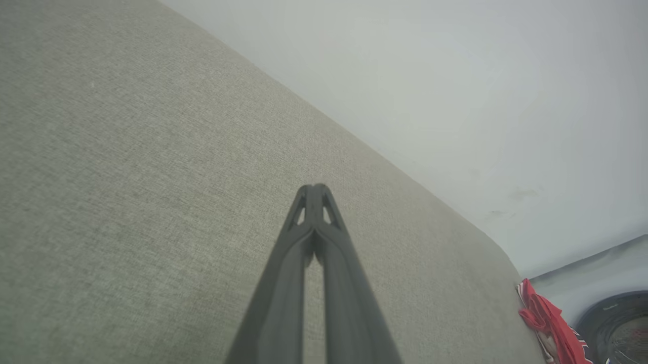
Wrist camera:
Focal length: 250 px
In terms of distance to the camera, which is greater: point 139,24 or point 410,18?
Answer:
Farther: point 410,18
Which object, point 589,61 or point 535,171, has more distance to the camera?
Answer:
Point 535,171, by depth.
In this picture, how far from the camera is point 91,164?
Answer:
Looks like 6.4 inches.
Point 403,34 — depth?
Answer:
20.9 inches, roughly.
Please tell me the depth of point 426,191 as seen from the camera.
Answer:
Depth: 20.1 inches.
